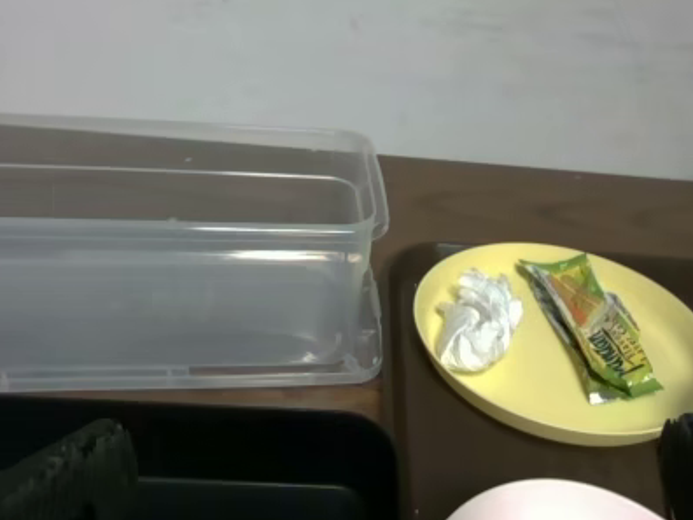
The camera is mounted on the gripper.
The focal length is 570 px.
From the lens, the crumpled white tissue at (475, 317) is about 34 cm away.
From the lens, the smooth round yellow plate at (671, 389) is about 32 cm away.
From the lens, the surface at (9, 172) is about 41 cm away.
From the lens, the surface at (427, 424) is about 30 cm away.
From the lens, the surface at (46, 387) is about 31 cm away.
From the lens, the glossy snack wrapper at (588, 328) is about 35 cm away.
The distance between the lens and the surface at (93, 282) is 39 cm.
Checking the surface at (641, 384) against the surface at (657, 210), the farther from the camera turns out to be the surface at (657, 210).
